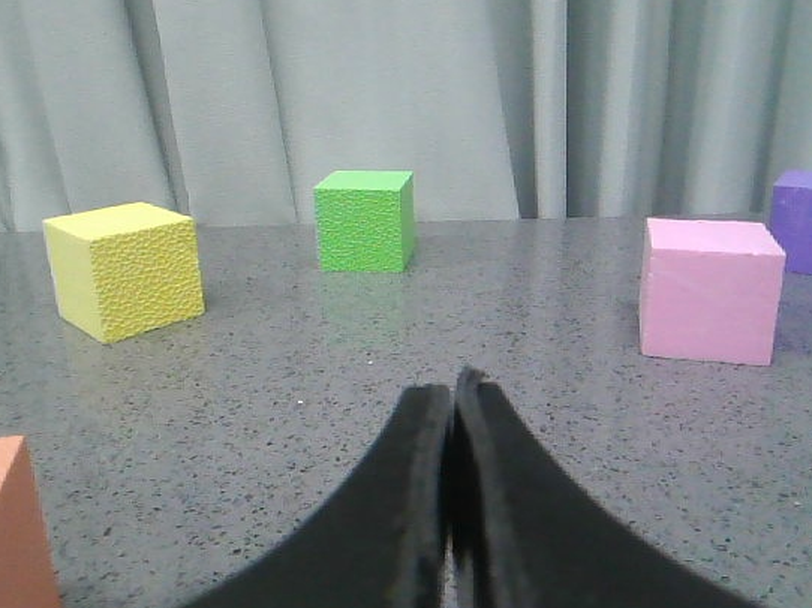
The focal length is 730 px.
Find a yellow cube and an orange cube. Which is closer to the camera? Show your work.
Yellow cube: at (125, 265), depth ≈ 40.2 cm
Orange cube: at (15, 598), depth ≈ 18.2 cm
Compare the depths: 18.2 < 40.2
Answer: orange cube
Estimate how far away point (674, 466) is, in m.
0.291
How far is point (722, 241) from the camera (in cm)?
37.5
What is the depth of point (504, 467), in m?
0.089
